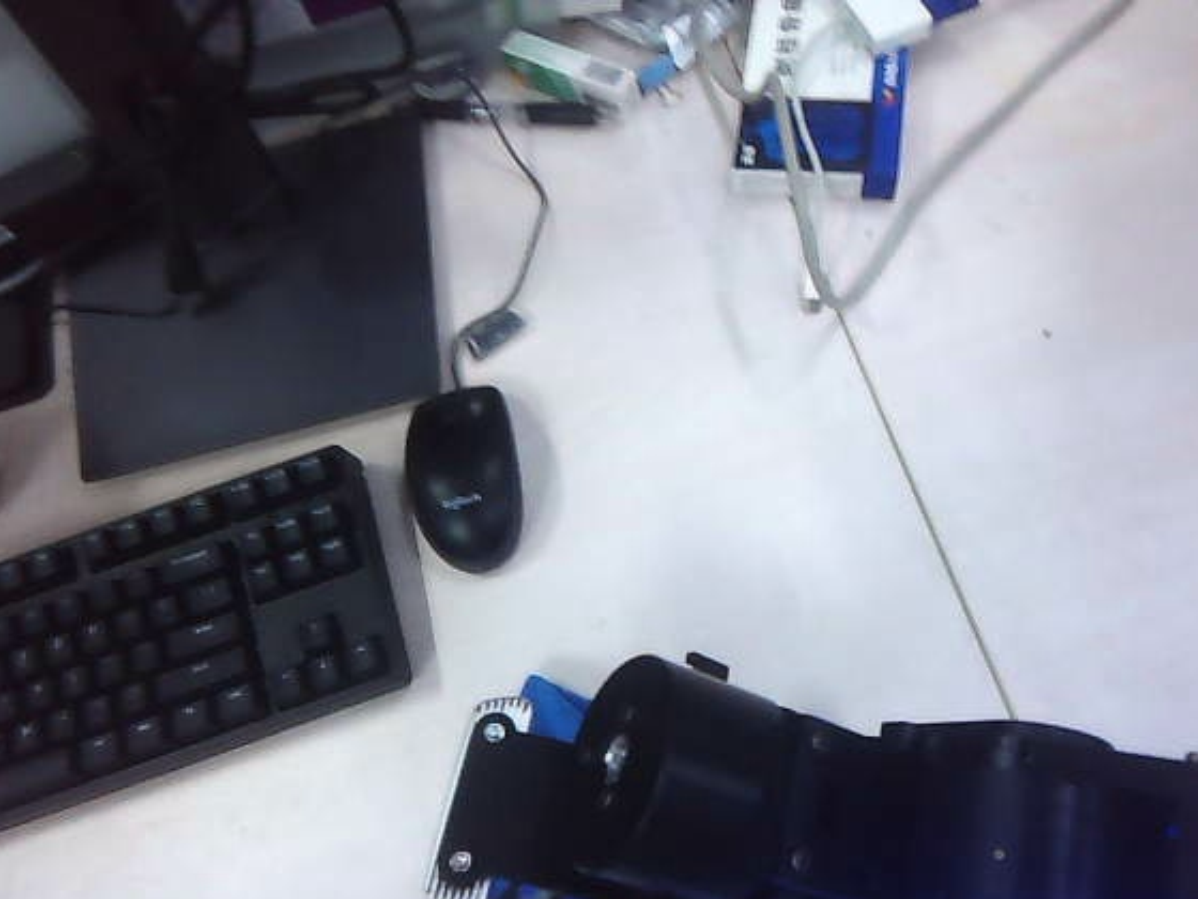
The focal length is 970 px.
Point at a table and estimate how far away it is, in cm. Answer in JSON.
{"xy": [694, 493], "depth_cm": 52.8}
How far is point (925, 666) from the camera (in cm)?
47.6
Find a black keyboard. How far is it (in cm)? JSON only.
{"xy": [140, 621], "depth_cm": 50.5}
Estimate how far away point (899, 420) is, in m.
0.526
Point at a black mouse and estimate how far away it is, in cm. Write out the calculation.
Position in the image: (463, 478)
Edges: (450, 393), (476, 573)
Span in pixels = √((476 − 450)² + (573 − 393)²) = 182 px
Real span ≈ 10.4 cm
Depth = focal length × real span / span in pixels = 970 × 10.4 / 182 = 55.4 cm
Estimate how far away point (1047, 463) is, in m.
0.505
